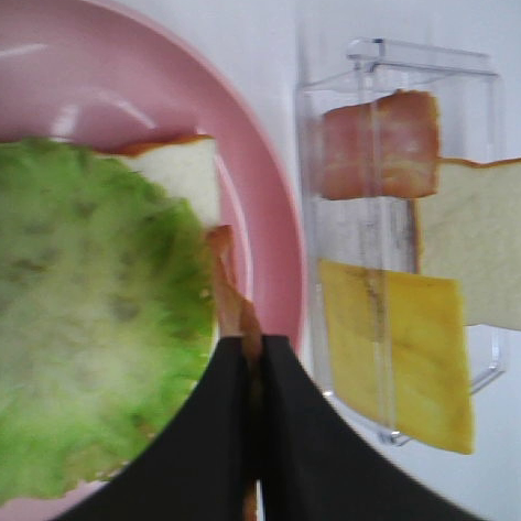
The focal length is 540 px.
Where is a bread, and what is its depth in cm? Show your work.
Position in the image: (511, 228)
Edge pixels: (508, 161), (508, 327)
Span in pixels = 327 - 161 = 166 px
Real span ≈ 9.9 cm
Depth = focal length × real span / span in pixels = 540 × 9.9 / 166 = 32.2 cm
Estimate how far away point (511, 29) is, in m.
0.45
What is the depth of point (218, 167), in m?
0.23
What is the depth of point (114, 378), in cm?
18.8
